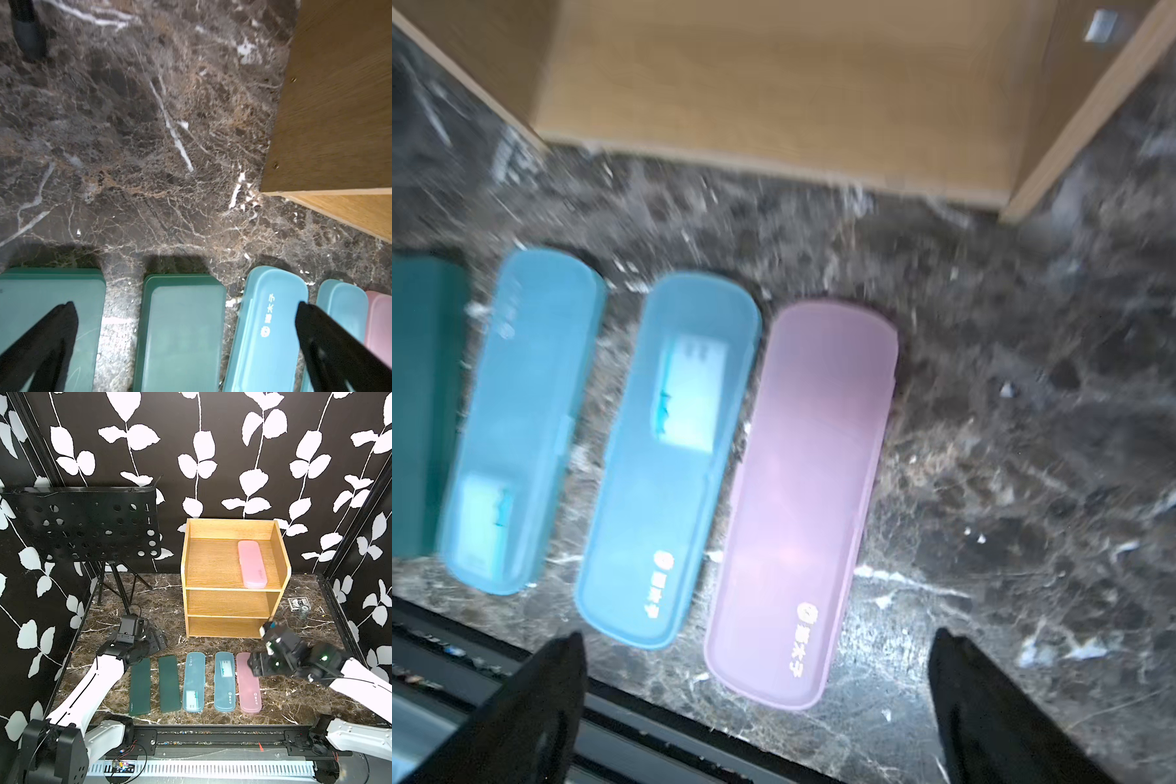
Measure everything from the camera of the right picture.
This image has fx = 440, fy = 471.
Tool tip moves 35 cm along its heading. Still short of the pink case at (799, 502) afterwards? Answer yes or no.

No

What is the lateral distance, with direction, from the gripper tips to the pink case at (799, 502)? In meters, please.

0.027 m right

